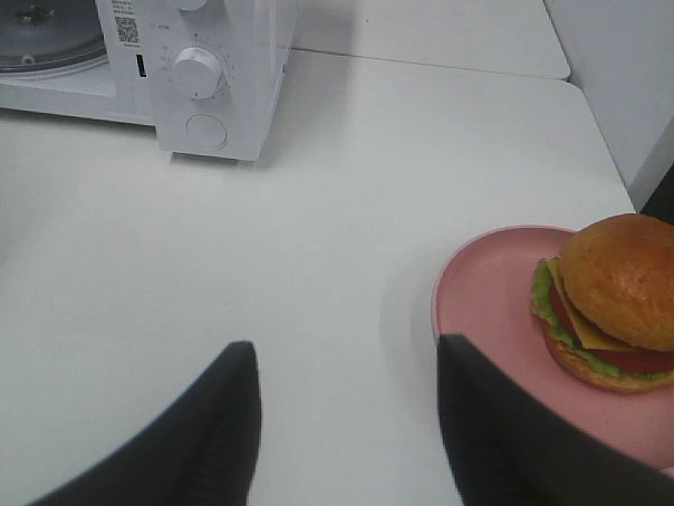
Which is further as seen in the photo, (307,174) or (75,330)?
(307,174)

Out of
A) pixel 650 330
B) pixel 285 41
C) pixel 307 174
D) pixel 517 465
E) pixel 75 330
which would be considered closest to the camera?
pixel 517 465

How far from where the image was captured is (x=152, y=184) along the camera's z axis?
0.507 metres

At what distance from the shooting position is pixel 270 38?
19.39 inches

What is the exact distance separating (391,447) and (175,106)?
32.1 cm

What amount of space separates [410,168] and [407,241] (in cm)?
10.0

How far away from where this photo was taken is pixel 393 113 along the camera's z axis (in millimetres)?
612

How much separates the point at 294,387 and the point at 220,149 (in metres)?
0.233

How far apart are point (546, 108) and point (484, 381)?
0.616 metres

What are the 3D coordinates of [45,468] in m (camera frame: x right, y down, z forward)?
(-0.174, 0.128, 0.343)

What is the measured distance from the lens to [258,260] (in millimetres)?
460

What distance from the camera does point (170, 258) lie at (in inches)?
17.88

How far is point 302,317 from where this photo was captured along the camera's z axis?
0.428 metres

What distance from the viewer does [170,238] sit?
1.536 feet

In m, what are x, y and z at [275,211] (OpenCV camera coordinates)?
(-0.055, -0.037, 0.499)

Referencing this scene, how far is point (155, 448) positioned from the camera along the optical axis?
3.10 inches

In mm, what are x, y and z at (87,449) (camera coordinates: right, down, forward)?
(-153, 120, 352)

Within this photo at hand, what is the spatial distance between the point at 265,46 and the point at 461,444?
0.425 meters

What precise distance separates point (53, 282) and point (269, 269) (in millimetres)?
163

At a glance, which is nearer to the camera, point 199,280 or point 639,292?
point 639,292

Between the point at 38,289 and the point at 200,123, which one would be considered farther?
the point at 200,123

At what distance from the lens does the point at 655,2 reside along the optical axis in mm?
532

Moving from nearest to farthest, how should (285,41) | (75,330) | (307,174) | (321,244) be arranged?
(75,330)
(321,244)
(307,174)
(285,41)
